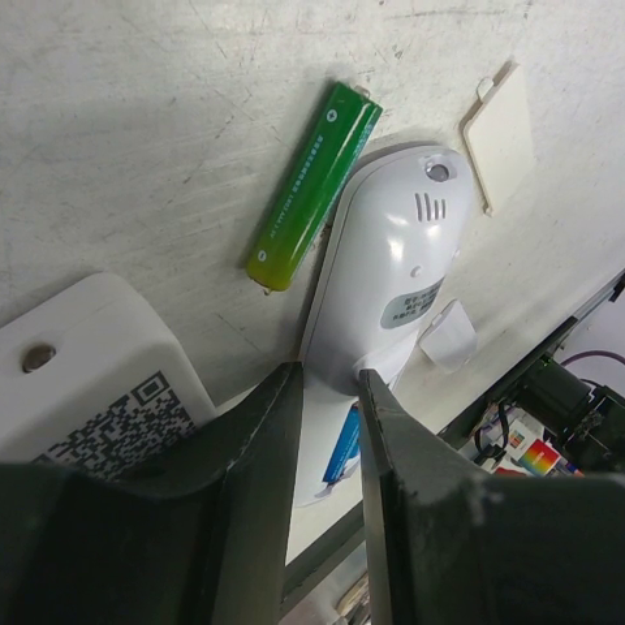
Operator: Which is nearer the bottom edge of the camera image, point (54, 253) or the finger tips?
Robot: the finger tips
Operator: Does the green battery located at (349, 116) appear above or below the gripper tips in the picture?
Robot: above
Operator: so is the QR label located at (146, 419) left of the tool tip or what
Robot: yes
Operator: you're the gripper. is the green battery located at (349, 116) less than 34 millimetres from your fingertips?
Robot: no
